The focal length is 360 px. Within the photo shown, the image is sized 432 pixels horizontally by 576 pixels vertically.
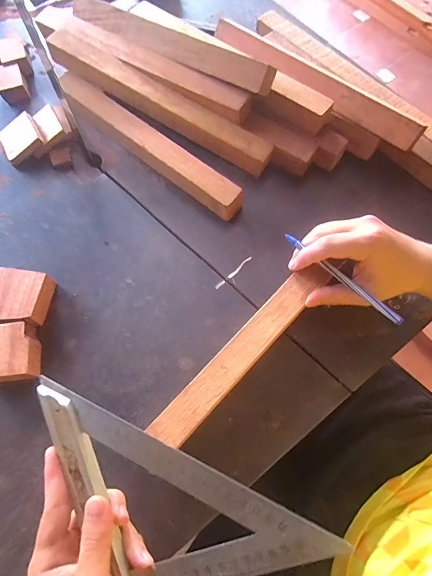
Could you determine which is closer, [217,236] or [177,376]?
[177,376]

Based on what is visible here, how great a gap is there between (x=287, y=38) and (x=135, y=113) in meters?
0.255

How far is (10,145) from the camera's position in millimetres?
483

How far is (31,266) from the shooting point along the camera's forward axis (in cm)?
42.5

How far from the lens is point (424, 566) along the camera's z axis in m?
0.332

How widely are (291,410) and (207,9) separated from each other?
662 mm

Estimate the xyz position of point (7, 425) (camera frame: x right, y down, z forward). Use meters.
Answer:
(-0.214, 0.140, 0.371)

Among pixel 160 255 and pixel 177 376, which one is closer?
pixel 177 376

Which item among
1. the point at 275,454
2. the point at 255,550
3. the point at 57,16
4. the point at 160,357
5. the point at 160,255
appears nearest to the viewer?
the point at 255,550

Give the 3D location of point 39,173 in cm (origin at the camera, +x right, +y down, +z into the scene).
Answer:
(-23.4, -15.2, 48.0)

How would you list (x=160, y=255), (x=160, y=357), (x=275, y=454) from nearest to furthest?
(x=275, y=454) < (x=160, y=357) < (x=160, y=255)

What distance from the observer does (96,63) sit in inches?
18.69

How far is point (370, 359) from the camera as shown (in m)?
0.387

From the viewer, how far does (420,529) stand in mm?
356

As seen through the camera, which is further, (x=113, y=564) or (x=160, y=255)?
(x=160, y=255)

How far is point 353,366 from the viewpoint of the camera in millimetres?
385

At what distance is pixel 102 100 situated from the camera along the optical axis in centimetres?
48.1

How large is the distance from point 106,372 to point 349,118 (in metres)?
0.424

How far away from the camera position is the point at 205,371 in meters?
0.353

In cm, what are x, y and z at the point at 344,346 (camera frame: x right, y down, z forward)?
(14.0, 6.4, 39.3)

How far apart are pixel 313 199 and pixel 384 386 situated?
26.4 centimetres

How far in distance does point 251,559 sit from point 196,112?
46.4 centimetres

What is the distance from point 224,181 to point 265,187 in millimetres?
66
